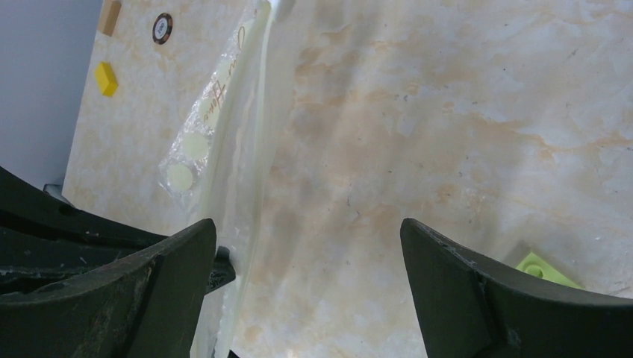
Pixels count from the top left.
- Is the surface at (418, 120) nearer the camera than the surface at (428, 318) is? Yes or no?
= no
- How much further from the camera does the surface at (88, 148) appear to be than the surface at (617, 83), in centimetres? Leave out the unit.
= 33.0
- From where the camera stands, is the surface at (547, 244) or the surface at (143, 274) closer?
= surface at (143, 274)
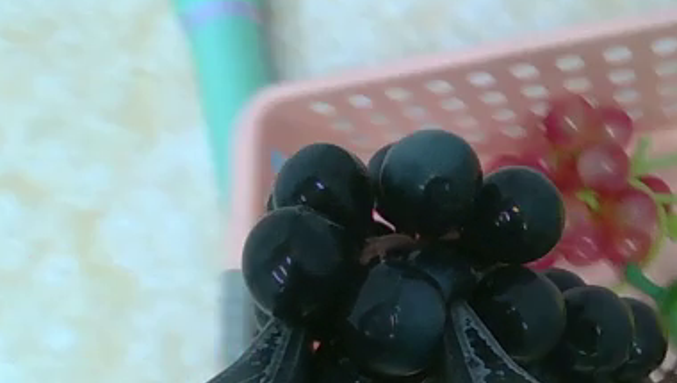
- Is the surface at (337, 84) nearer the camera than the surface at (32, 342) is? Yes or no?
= yes
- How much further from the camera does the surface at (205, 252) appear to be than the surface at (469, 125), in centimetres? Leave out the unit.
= 8.7
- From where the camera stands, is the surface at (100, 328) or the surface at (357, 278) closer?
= surface at (357, 278)
